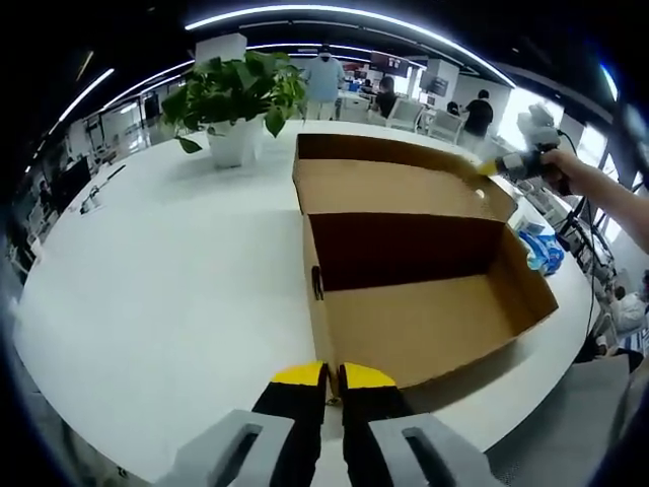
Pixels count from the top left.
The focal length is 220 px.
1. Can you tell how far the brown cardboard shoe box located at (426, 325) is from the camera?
Roughly 21.9 centimeters.
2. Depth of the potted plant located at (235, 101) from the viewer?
Roughly 28.8 centimeters.
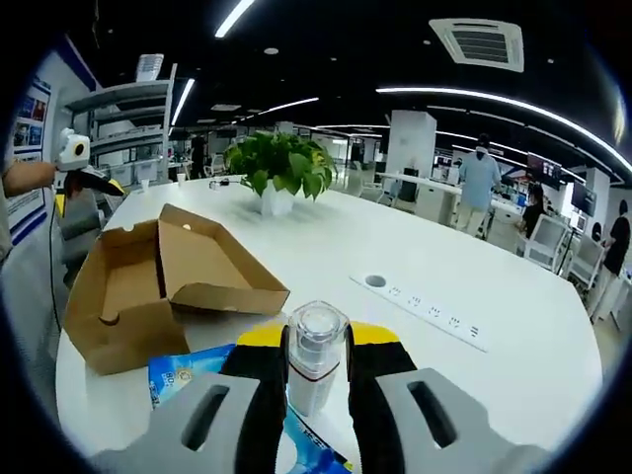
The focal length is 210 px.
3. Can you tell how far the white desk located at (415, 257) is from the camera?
Roughly 49.1 centimeters.
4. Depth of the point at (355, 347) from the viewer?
Roughly 8.1 centimeters.
